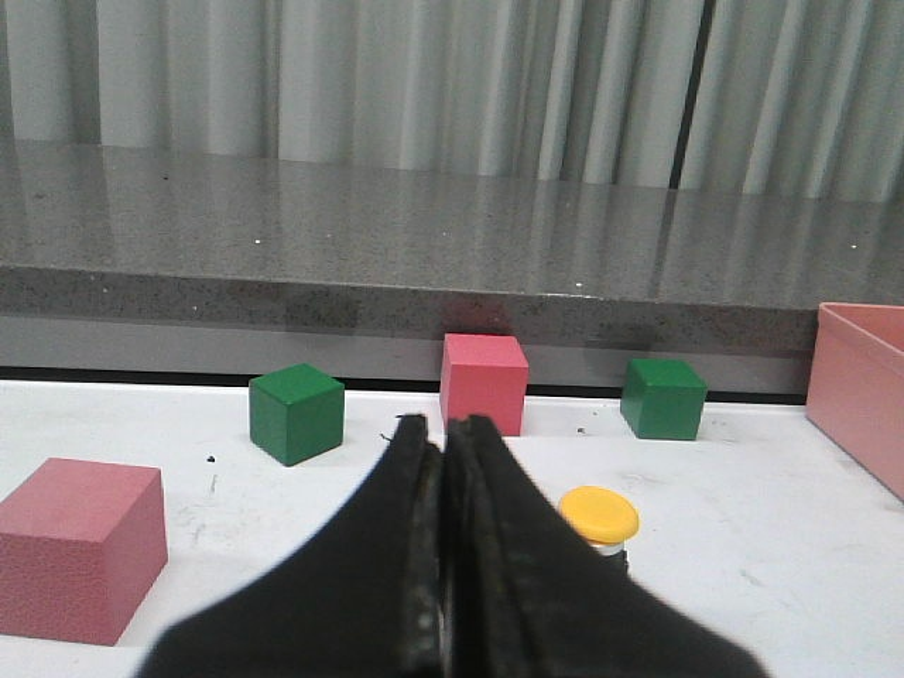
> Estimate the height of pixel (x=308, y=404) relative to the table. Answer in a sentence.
Relative to the table, the height of pixel (x=308, y=404) is 4.3 cm.
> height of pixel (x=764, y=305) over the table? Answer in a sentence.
Pixel (x=764, y=305) is 9.4 cm above the table.
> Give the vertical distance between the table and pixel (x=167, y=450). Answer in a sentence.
Measured up from the table, pixel (x=167, y=450) is at 0.0 cm.
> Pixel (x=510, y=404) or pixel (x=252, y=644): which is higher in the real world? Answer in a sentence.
The one that's higher is pixel (x=252, y=644).
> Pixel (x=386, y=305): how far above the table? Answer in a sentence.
Pixel (x=386, y=305) is 7.8 cm above the table.
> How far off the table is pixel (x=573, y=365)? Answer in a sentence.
Pixel (x=573, y=365) is 2.9 cm above the table.
